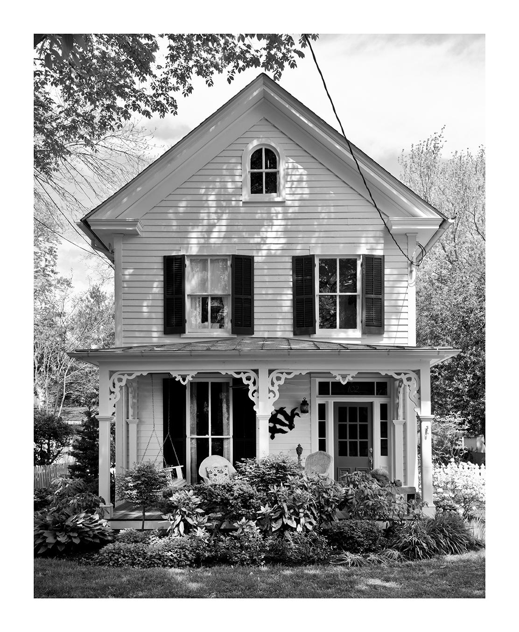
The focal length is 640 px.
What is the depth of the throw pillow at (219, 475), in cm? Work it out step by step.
Edge pixels: (207, 477), (229, 477)
Actual span ~ 35.3 cm
Span in pixels = 229 - 207 = 22 px
Distance from the camera = focal length * actual span / span in pixels = 640 * 35.3 / 22 = 1026.9 cm
